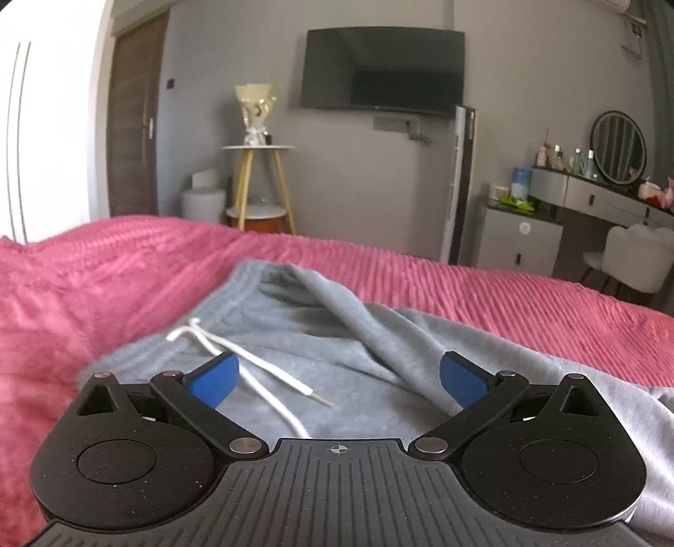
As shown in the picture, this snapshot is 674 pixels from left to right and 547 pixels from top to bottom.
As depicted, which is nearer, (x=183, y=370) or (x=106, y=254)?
(x=183, y=370)

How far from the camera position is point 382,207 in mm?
1804

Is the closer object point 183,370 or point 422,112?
point 183,370

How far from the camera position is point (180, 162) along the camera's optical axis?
7.143ft

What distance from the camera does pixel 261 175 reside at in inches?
78.24

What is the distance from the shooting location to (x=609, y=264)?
3.201 feet

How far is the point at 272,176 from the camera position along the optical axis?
1953 mm

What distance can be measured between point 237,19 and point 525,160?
2.140 m

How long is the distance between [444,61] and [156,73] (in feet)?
7.796

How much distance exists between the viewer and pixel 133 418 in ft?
0.203

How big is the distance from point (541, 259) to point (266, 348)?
4.373ft

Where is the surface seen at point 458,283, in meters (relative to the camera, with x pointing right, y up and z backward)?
(0.210, -0.009, -0.533)

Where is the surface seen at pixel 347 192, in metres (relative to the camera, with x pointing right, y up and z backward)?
(0.047, 0.518, -1.848)

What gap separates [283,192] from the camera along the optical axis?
1.945m

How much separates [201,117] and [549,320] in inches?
96.56

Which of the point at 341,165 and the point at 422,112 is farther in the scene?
the point at 341,165

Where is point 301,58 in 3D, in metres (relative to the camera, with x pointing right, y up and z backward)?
(-0.241, 1.376, -1.611)

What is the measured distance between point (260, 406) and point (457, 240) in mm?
1430

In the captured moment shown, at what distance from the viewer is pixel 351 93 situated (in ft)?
5.124

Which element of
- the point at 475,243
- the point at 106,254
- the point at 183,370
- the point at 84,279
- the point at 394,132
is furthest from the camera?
the point at 394,132

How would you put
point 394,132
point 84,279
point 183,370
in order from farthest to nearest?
point 394,132 > point 84,279 > point 183,370

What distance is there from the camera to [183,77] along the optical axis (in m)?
1.916

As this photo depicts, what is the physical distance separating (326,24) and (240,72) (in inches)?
27.33
